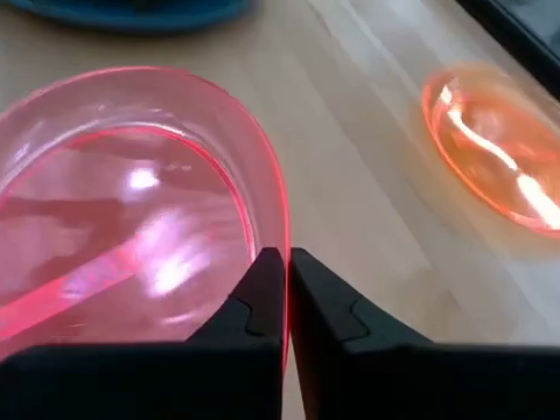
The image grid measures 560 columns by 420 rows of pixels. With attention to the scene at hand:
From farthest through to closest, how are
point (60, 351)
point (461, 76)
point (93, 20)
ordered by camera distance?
1. point (461, 76)
2. point (93, 20)
3. point (60, 351)

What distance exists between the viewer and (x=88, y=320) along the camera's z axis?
0.135 m

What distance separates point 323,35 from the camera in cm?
30.4

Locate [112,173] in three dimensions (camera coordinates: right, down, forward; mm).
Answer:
(-72, -16, 157)

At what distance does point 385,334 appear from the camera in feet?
0.206

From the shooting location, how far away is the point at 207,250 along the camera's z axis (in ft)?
0.494

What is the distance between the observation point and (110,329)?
0.444 feet

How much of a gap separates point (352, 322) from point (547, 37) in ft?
1.442

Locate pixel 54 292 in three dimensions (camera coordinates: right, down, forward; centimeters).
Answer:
(-8.6, 3.1, 13.6)

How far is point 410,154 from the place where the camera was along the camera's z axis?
0.260 m

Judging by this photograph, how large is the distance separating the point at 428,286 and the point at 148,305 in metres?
0.146

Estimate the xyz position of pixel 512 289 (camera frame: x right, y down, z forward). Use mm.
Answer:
(132, 45, 226)

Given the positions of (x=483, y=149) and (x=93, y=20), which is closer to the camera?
(x=93, y=20)

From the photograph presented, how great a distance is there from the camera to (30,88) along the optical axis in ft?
0.640

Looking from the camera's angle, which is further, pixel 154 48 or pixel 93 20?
pixel 154 48

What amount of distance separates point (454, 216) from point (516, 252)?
0.043 m

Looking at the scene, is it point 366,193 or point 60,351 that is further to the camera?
point 366,193

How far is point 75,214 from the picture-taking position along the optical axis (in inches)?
5.86

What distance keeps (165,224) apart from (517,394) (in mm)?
135

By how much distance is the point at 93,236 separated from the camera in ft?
0.481

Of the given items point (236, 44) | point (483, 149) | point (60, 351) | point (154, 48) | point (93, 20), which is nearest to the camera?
point (60, 351)

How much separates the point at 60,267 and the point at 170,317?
48mm

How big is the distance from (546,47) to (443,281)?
0.298 m
